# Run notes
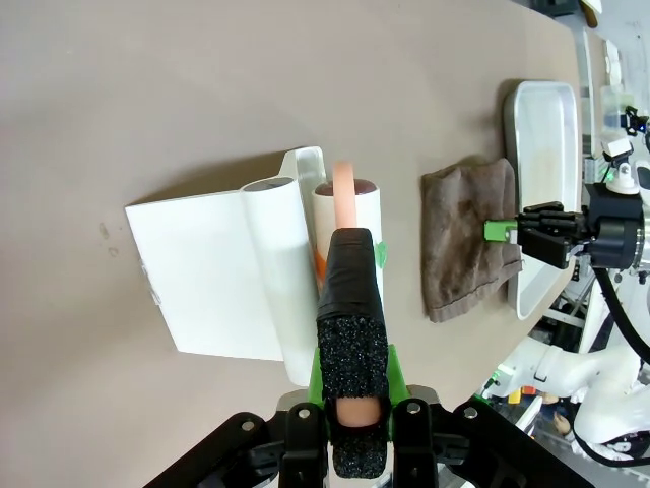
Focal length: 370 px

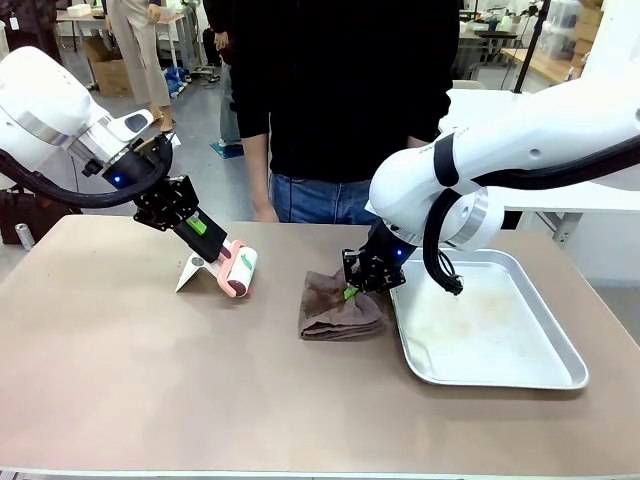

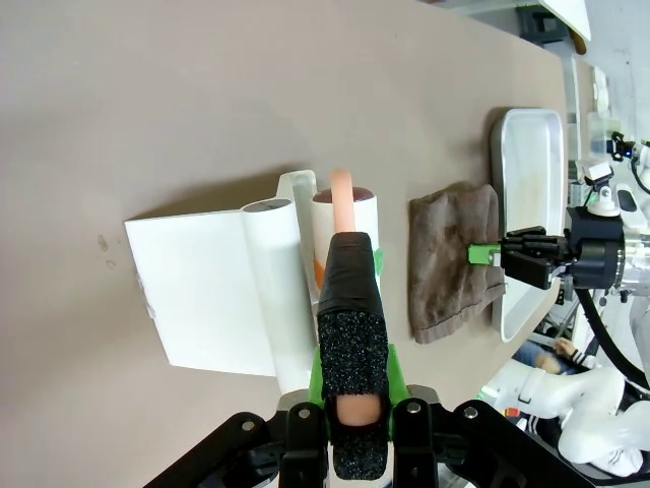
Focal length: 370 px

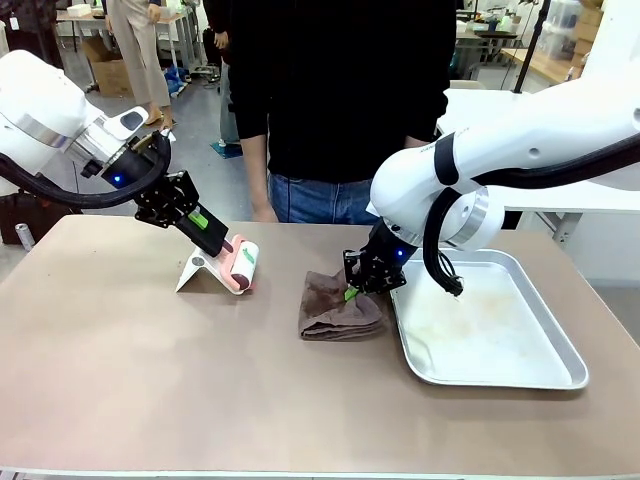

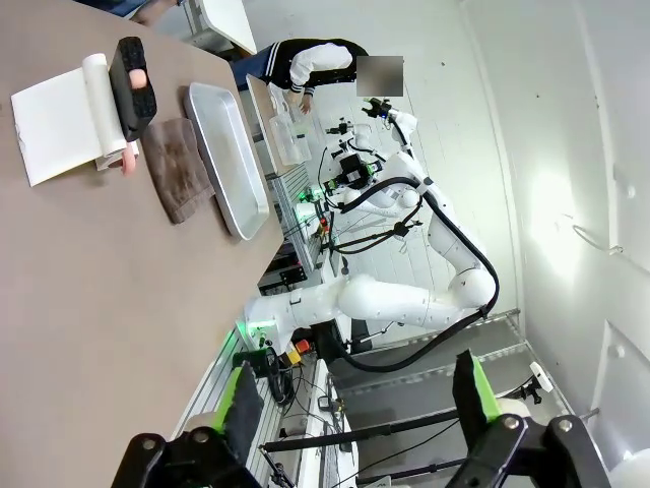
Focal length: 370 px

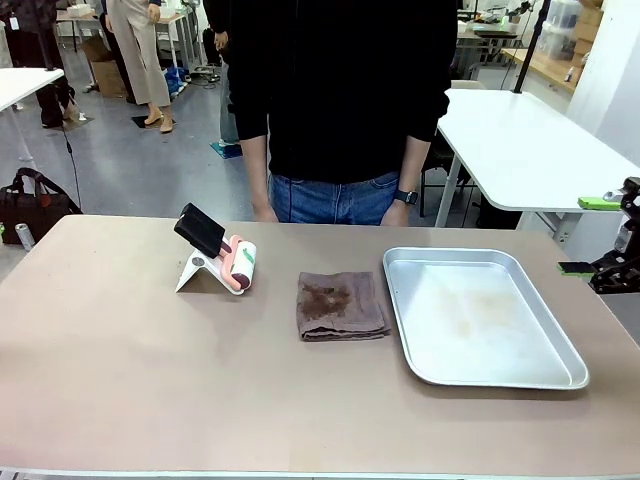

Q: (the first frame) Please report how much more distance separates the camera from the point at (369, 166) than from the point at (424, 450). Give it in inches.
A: roughly 8.6 inches
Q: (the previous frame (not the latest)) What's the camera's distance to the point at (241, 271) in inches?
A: roughly 30.5 inches
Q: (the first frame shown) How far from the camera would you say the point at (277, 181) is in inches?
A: roughly 6.2 inches
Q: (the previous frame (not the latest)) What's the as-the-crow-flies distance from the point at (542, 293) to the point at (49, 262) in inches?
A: roughly 152.7 inches
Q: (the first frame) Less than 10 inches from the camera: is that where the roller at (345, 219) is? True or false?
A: true
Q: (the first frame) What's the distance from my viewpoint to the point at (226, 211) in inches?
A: roughly 6.8 inches
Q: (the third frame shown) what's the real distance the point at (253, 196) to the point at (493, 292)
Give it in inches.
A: roughly 14.4 inches
